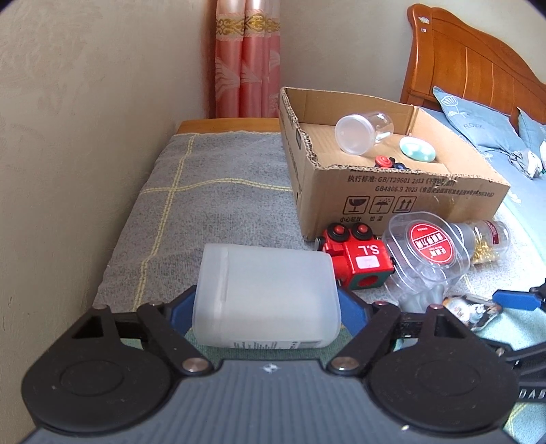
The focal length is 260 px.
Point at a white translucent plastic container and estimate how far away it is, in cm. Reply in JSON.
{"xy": [256, 296], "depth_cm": 12.5}
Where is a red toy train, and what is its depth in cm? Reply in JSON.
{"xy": [362, 262], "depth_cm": 17.7}
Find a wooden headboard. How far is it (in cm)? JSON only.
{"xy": [456, 57], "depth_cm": 84.1}
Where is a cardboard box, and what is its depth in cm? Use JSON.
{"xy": [336, 185], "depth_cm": 17.7}
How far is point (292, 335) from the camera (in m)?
0.12
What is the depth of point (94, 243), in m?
0.19
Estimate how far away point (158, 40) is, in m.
0.27
